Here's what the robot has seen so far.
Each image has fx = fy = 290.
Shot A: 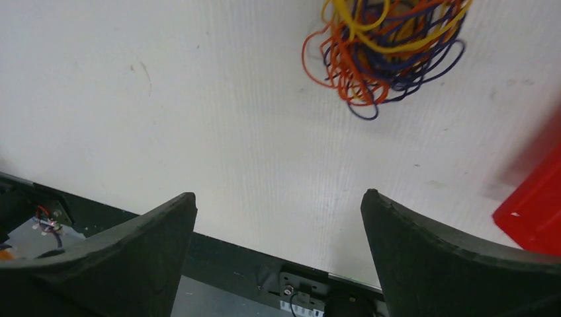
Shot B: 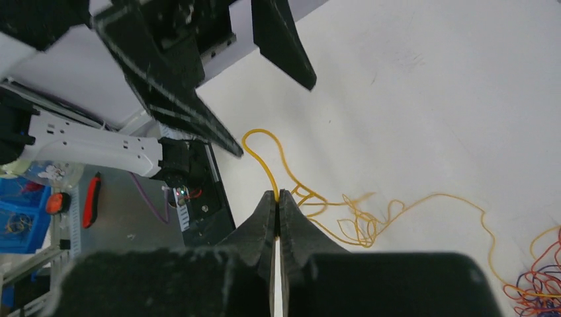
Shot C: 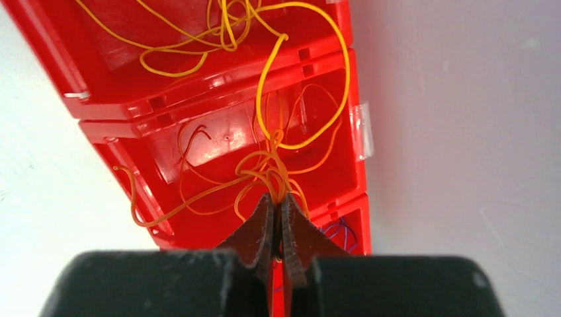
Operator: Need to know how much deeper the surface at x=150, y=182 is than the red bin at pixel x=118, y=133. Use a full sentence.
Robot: Compared with the red bin at pixel x=118, y=133, the surface at x=150, y=182 is farther from the lens by 52 mm.
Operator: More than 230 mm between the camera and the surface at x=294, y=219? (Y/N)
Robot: N.
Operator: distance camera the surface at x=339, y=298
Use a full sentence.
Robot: The surface at x=339, y=298 appears at a camera distance of 30 mm.
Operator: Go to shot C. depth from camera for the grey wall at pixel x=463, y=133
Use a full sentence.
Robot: The distance between the lens and the grey wall at pixel x=463, y=133 is 167 mm.
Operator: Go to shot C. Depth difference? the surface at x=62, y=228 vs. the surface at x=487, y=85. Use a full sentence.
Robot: The depth of the surface at x=62, y=228 minus the depth of the surface at x=487, y=85 comes out to 98 mm.
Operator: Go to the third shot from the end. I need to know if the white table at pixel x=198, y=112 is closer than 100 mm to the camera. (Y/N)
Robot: N.
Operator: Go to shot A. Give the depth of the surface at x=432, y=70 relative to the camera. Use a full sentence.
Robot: The estimated depth of the surface at x=432, y=70 from the camera is 200 mm.
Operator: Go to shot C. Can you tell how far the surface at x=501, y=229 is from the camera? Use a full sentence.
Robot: The estimated depth of the surface at x=501, y=229 from the camera is 174 mm.
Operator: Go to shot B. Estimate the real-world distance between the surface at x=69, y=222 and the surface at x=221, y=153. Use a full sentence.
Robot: Between the surface at x=69, y=222 and the surface at x=221, y=153, the distance is 536 mm.
